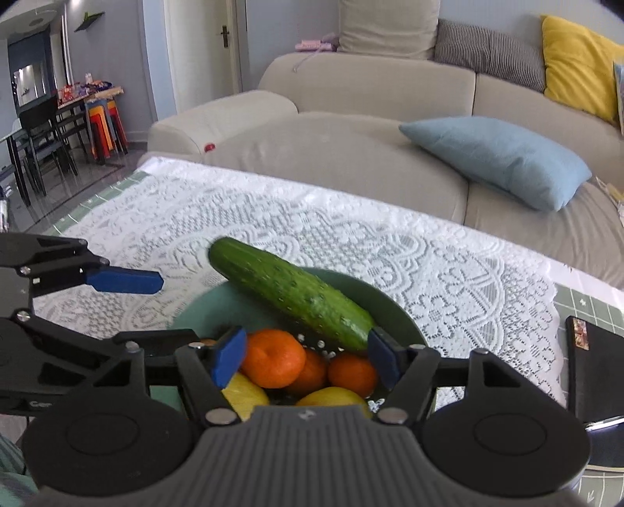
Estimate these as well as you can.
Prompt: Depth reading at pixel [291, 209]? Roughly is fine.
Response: 0.49m

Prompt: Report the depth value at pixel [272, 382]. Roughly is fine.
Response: 0.20m

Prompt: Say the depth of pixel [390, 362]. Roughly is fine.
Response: 0.10m

